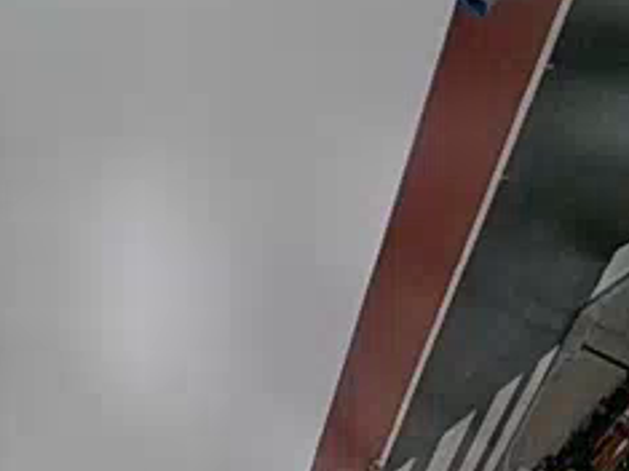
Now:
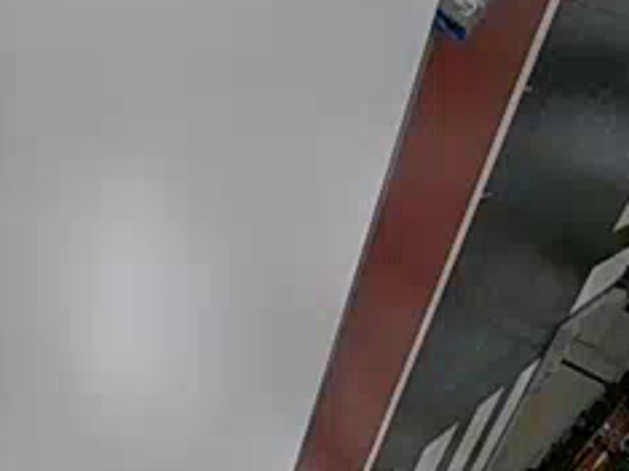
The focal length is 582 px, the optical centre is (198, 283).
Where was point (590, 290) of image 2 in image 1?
[612, 274]
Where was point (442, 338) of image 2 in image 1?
[461, 323]
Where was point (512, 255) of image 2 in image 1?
[532, 238]
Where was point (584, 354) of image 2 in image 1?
[606, 340]
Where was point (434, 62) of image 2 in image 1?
[453, 40]
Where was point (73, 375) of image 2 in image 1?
[98, 341]
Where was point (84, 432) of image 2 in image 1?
[109, 400]
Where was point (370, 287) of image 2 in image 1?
[388, 271]
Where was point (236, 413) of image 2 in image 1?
[261, 385]
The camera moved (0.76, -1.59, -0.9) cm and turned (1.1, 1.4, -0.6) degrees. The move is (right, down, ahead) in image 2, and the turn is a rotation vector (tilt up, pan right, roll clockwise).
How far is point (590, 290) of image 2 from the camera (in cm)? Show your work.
Match in image 1: (612, 274)
Lens distortion: small
Without the rotation = (612, 274) rotated by (-1.1, -1.4, 0.6) degrees = (591, 289)
Parallax in x = 591 - 590 = 1 px, too small to triangulate
Depth ≈ 597.9 cm
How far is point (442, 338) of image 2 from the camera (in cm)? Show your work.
Match in image 1: (461, 323)
Lens distortion: small
Without the rotation = (461, 323) rotated by (-1.1, -1.4, 0.6) degrees = (444, 336)
Parallax in x = 444 - 442 = 2 px, too small to triangulate
Depth ≈ 347.6 cm
